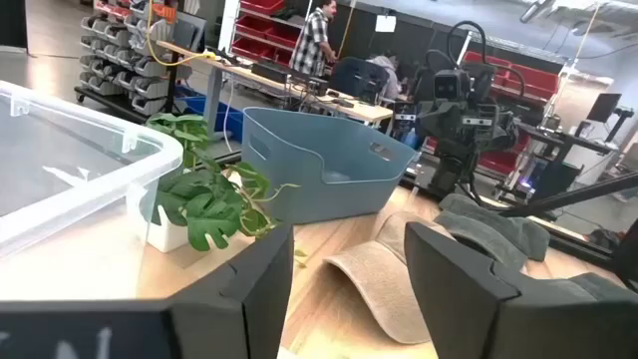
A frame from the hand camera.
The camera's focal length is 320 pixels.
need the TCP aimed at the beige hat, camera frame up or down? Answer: Down.
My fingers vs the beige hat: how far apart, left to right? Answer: Right 4.4 centimetres.
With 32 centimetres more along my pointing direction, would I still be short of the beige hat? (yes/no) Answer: No.
